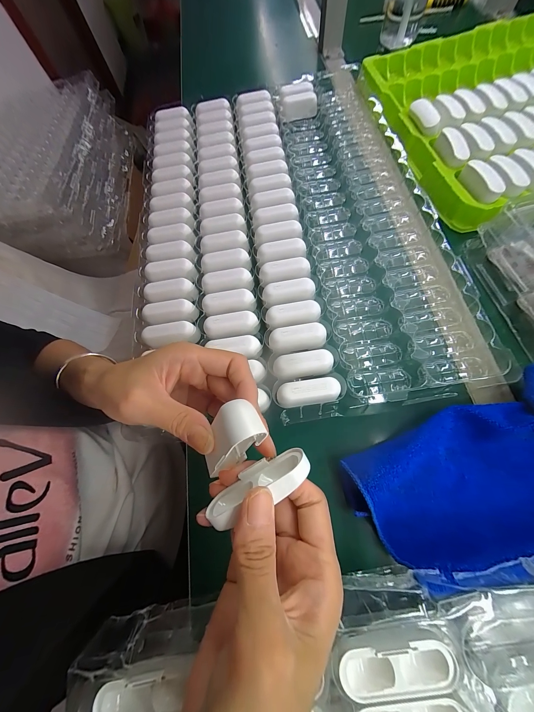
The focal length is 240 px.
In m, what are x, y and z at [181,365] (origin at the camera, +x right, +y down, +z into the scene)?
(-0.061, 0.007, 0.171)

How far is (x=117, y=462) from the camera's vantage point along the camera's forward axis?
0.950 ft

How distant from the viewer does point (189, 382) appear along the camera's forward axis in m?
0.181

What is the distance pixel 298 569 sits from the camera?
5.02 inches

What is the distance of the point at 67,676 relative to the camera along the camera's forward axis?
14.4cm

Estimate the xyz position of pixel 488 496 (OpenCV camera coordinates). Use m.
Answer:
(0.193, 0.122, 0.208)

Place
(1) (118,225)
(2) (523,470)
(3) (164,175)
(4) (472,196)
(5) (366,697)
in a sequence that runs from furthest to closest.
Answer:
(1) (118,225) → (3) (164,175) → (4) (472,196) → (2) (523,470) → (5) (366,697)

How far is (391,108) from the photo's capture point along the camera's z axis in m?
0.381

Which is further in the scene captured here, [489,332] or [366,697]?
[489,332]

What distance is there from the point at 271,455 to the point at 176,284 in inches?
9.55

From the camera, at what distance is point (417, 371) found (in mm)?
257

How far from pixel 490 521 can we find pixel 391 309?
0.704ft

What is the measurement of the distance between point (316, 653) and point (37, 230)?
98.6 cm

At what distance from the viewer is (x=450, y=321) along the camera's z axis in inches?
10.68

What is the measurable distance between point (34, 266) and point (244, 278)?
72.7cm

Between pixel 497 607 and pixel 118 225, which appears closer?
pixel 497 607

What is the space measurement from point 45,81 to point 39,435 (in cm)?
188.0

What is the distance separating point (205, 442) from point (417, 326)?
0.261 m

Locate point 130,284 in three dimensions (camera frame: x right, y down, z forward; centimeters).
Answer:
(-46.5, -24.4, 81.1)

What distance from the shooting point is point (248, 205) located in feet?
1.113

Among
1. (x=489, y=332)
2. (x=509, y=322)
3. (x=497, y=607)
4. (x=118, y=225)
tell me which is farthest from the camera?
(x=118, y=225)

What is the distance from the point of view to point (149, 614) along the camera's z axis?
169 millimetres
